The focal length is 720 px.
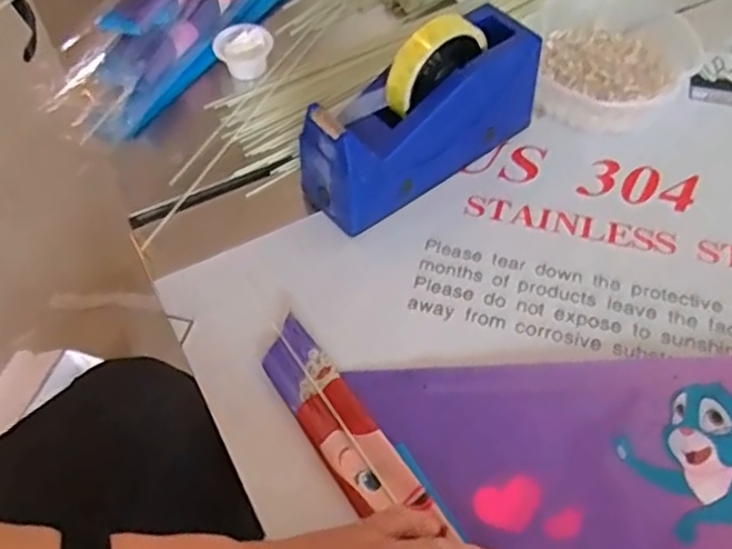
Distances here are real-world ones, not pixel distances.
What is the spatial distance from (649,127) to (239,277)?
0.38m

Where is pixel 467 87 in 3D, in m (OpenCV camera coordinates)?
(0.076, -0.141, 0.539)

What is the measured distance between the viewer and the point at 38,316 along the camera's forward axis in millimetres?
1054

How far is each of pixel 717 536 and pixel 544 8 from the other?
1.574 feet

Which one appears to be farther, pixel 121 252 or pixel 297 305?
pixel 121 252

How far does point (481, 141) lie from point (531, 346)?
0.18 meters

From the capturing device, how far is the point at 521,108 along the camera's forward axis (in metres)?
0.60

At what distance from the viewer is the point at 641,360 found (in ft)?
1.62

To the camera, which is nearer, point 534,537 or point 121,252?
point 534,537

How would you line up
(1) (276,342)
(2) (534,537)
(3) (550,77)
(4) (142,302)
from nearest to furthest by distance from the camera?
1. (2) (534,537)
2. (1) (276,342)
3. (3) (550,77)
4. (4) (142,302)

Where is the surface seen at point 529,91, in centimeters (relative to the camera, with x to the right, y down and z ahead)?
(13.6, -15.2, 59.4)

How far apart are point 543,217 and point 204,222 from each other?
0.904 ft

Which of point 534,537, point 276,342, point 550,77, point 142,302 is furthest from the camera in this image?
point 142,302

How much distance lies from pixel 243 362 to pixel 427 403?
133 mm

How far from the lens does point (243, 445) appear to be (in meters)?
0.50

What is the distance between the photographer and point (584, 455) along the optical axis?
1.522 feet

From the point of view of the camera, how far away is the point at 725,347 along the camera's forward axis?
506 mm

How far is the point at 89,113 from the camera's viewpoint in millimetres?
606

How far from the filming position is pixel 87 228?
1.10m

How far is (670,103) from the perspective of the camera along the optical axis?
0.64m

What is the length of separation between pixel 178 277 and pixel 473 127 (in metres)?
0.26

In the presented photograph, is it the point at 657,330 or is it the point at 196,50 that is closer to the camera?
the point at 657,330

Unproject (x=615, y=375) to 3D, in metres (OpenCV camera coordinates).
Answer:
(0.171, 0.069, 0.489)
